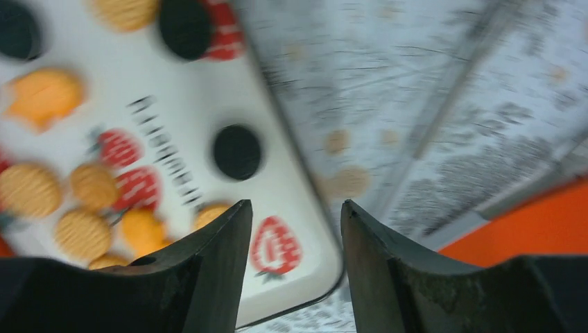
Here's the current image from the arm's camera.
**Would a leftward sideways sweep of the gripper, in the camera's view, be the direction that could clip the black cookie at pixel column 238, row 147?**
yes

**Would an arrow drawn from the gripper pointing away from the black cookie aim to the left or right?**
right

